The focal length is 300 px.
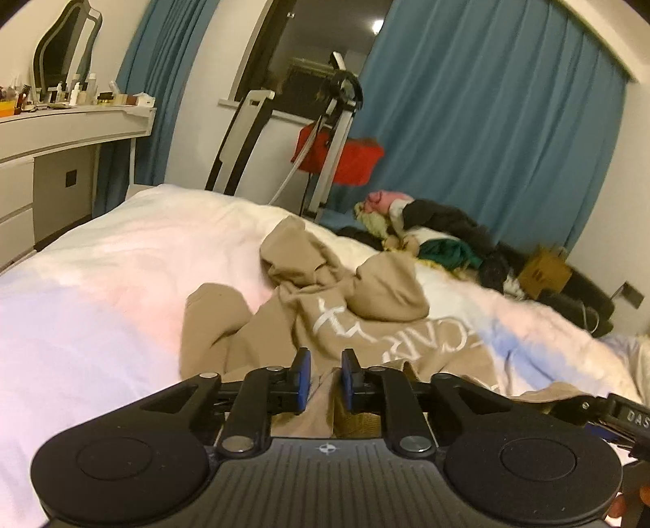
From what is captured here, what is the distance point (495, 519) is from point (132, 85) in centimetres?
202.3

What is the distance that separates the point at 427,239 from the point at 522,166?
3.006ft

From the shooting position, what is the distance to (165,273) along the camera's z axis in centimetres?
30.4

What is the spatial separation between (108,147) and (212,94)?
0.687m

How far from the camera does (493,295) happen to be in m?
0.651

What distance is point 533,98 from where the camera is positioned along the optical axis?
4.027 feet

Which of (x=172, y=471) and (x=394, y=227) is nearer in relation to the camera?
(x=172, y=471)

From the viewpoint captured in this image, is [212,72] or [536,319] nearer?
[536,319]

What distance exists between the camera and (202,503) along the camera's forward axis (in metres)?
0.042

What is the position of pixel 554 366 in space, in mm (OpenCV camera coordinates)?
(452, 167, 471)

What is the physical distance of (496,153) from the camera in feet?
4.657

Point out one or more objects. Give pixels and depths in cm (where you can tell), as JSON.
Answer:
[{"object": "bed", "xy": [102, 284], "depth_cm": 24.0}, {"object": "tan hoodie", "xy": [325, 301]}]

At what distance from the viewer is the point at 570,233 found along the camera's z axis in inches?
63.42

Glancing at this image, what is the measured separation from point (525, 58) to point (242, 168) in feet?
5.636

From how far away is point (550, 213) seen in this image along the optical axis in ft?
5.092

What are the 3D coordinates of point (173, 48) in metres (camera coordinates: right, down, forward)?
(-0.867, -1.313, 1.140)

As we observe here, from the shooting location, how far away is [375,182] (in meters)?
1.528
